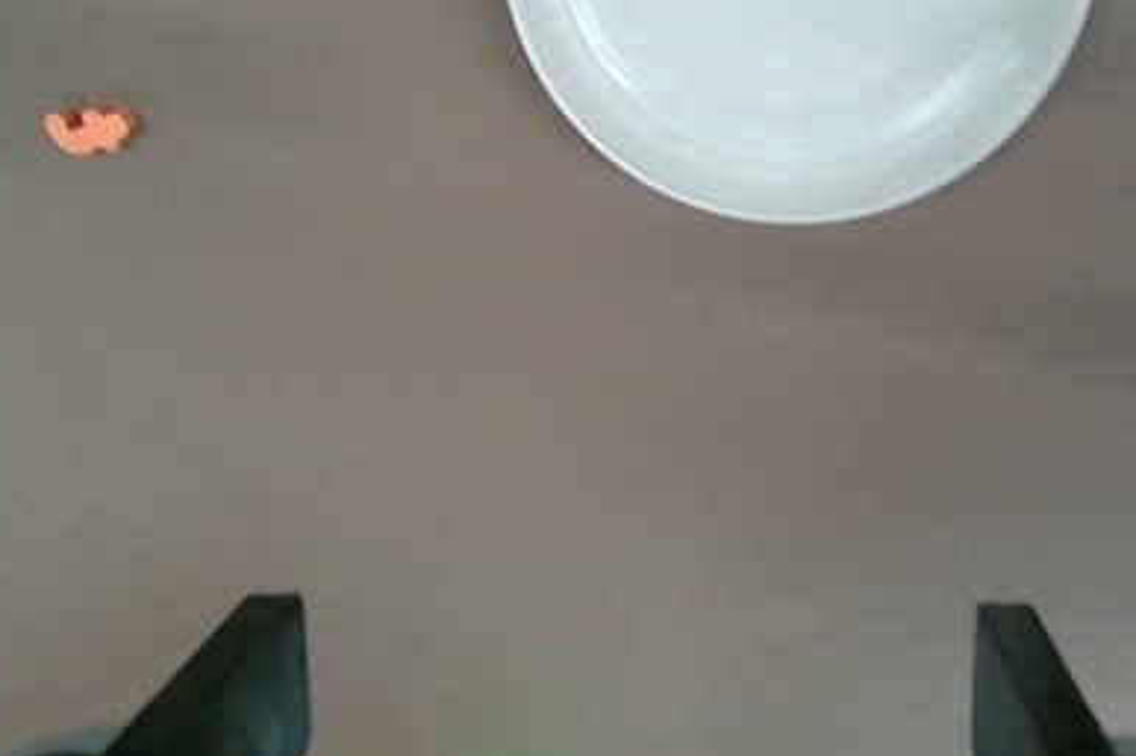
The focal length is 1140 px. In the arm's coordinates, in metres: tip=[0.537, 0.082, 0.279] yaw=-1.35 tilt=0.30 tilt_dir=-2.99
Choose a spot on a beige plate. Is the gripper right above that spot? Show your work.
Beige plate: at (801, 166)
Spot straight below the gripper: (701, 73)
Error right in the picture ~ 0.037 m
Error up in the picture ~ -0.034 m
Picture right, in the arm's axes = (cos(yaw), sin(yaw)) = (cos(-1.35), sin(-1.35)) = (0.219, -0.976)
Picture up, in the arm's axes = (-sin(yaw), cos(yaw)) = (0.976, 0.219)
Move = error right * picture right + error up * picture up = 0.037 * (0.219, -0.976) + (-0.034) * (0.976, 0.219) = (-0.025, -0.044) m
Target = tip + move = (0.537, 0.082) + (-0.025, -0.044) = (0.512, 0.038) m
Distance to move = sqrt((-0.025)**2 + (-0.044)**2) = 0.051 m
Lined up (within 0.02 m)? 0.051 >= 0.02, so no
